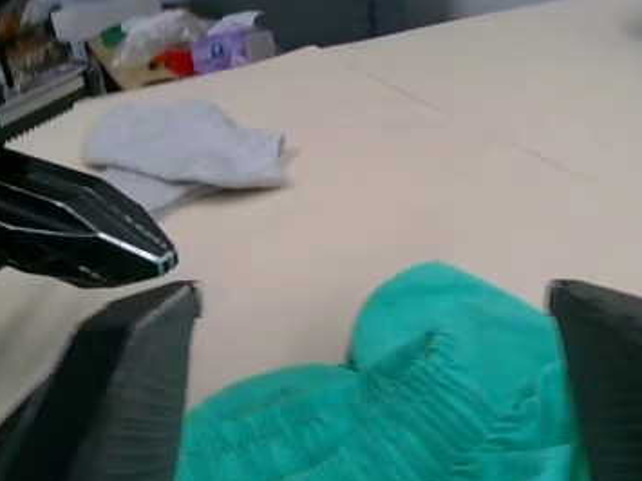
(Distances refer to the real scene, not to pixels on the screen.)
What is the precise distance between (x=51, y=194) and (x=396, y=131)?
32.8 cm

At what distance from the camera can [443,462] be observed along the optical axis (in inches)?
7.23

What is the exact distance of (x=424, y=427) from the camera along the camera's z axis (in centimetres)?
19.2

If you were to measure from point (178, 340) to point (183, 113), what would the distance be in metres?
0.45

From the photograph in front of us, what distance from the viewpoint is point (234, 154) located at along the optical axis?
0.46 m

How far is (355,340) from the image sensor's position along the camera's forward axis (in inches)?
9.92

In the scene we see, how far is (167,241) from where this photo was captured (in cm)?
18.9

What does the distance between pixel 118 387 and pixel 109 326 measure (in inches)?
0.43

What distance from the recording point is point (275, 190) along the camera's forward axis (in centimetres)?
42.8

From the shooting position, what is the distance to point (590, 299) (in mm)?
92

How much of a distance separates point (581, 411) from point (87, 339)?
0.205ft

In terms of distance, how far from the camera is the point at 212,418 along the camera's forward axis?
0.714 feet

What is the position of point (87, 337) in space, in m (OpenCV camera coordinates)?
(-0.025, 0.010, 0.077)

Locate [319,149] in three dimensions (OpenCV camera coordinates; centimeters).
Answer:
(-0.1, -6.1, 47.7)

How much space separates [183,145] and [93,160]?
0.215ft

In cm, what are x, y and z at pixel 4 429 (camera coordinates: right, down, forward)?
(-3.0, 1.8, 6.7)

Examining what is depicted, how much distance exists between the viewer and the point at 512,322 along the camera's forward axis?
0.24m
